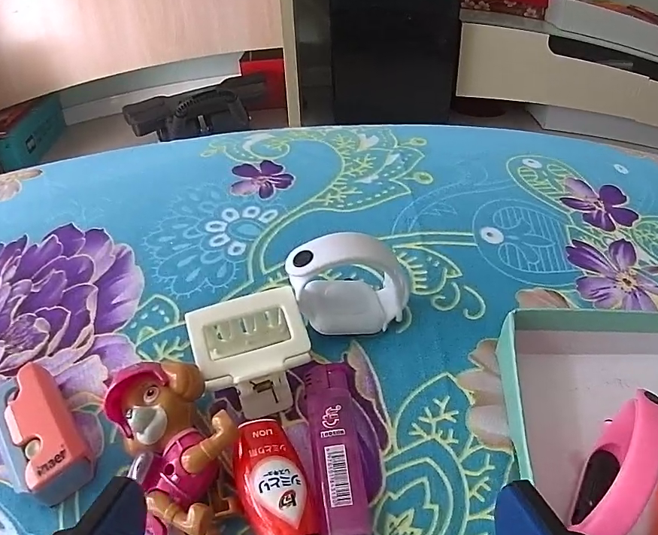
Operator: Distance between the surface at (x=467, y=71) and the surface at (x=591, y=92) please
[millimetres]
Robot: 408 millimeters
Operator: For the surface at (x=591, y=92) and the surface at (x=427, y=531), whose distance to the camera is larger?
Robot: The surface at (x=591, y=92)
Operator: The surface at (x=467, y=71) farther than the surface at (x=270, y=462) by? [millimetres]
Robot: 1012 millimeters
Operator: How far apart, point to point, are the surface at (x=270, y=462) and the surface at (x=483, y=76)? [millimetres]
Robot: 1274 millimeters
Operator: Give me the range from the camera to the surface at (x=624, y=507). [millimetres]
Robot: 116 millimeters
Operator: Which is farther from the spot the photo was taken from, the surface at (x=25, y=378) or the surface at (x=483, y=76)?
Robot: The surface at (x=483, y=76)
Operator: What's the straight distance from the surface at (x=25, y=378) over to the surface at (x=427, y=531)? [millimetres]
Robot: 200 millimeters
